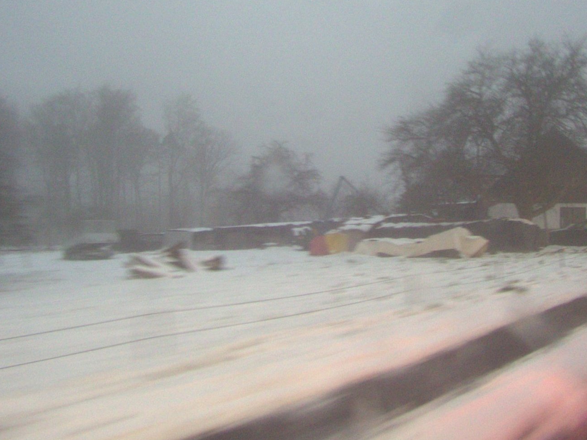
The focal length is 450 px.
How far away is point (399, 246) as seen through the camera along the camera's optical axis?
18872mm

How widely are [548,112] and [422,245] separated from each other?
341 inches

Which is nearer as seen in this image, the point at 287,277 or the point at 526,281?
the point at 526,281

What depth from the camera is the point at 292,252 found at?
2422 cm

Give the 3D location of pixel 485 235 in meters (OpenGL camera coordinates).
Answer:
(8.58, -0.67, -20.03)

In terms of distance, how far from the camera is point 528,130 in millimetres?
20909

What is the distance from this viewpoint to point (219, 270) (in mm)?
14753

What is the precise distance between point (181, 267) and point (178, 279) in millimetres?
2455

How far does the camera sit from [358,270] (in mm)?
12061

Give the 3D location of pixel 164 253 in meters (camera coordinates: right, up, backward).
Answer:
(-4.24, -1.04, -14.78)

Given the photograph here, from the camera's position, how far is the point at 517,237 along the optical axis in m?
19.0

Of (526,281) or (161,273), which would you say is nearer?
(526,281)

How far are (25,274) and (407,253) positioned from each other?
47.0 feet

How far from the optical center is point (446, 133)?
851 inches

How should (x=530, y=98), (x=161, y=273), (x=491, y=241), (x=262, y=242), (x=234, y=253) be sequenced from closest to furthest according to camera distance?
(x=161, y=273)
(x=491, y=241)
(x=530, y=98)
(x=234, y=253)
(x=262, y=242)

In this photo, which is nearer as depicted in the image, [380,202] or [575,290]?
[575,290]

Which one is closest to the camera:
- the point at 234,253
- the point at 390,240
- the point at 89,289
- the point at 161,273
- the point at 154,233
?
the point at 89,289

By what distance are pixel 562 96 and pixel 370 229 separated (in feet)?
35.4

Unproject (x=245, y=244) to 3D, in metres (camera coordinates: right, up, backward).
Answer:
(-3.15, -1.52, -29.57)

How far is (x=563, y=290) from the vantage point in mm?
7235

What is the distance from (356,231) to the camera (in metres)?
25.4

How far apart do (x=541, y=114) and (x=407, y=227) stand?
7.85 meters

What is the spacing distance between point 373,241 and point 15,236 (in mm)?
14276
